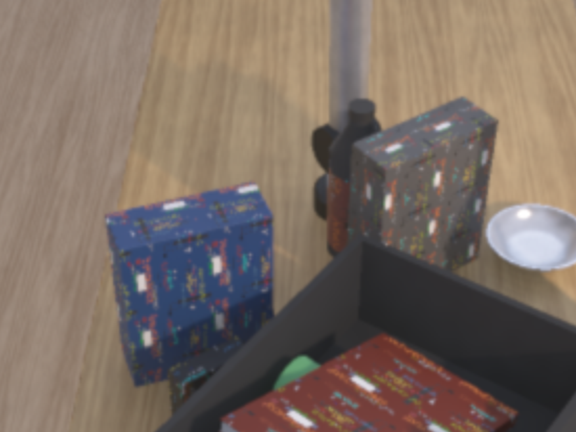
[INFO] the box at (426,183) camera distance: 1.3 meters
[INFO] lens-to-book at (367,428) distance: 1.2 meters
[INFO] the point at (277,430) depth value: 1.1 meters
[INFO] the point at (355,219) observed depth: 1.4 meters
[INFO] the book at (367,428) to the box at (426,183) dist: 0.3 meters
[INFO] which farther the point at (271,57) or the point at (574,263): the point at (271,57)
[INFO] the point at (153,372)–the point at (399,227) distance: 0.3 meters
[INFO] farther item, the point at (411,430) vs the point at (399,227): the point at (399,227)
